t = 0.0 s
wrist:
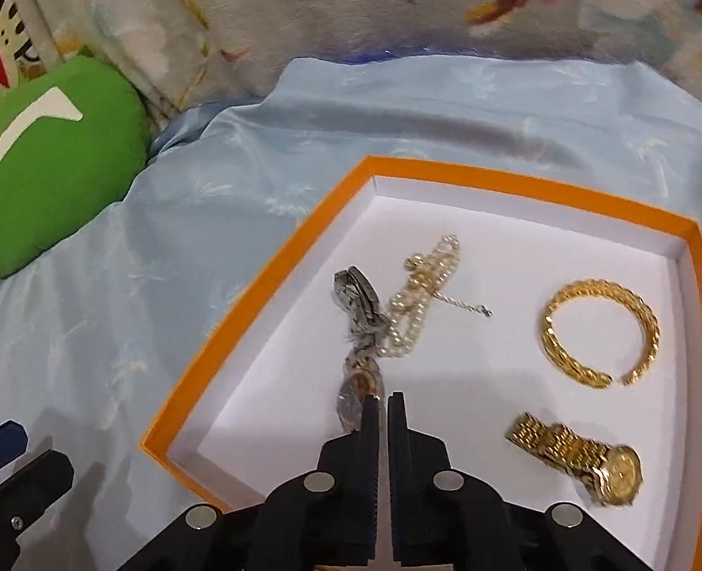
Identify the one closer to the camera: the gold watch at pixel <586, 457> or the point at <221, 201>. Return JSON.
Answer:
{"estimate": "gold watch at pixel <586, 457>"}
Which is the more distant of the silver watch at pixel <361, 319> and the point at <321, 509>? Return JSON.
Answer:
{"estimate": "silver watch at pixel <361, 319>"}
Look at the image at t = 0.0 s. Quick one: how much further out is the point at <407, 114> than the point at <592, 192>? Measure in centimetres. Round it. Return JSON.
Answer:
{"estimate_cm": 7}
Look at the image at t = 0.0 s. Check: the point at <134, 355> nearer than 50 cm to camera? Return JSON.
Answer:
{"estimate": true}
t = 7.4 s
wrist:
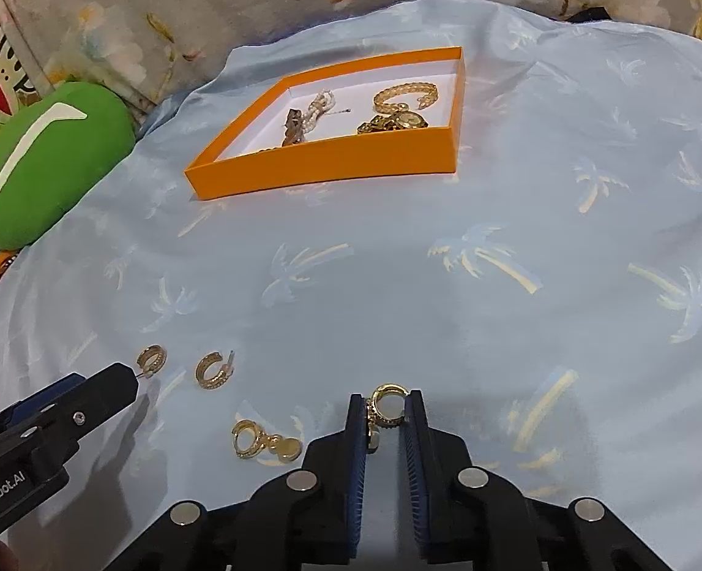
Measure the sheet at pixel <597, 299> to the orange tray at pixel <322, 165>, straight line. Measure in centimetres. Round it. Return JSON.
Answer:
{"estimate_cm": 18}
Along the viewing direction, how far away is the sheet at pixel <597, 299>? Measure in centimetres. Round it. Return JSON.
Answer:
{"estimate_cm": 13}
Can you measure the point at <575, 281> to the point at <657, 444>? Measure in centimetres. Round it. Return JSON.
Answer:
{"estimate_cm": 8}
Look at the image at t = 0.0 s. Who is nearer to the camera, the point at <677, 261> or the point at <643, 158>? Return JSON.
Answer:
{"estimate": "point at <677, 261>"}
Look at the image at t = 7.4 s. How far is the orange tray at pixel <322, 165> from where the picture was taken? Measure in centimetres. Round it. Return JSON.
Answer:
{"estimate_cm": 24}
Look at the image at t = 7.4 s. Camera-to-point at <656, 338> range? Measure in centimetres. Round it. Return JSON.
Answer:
{"estimate_cm": 11}
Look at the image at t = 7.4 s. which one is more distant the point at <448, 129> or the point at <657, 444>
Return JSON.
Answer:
{"estimate": "point at <448, 129>"}
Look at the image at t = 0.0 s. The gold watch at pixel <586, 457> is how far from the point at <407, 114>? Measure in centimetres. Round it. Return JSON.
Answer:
{"estimate_cm": 23}
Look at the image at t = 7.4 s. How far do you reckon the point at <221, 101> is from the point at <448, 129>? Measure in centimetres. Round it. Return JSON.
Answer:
{"estimate_cm": 39}
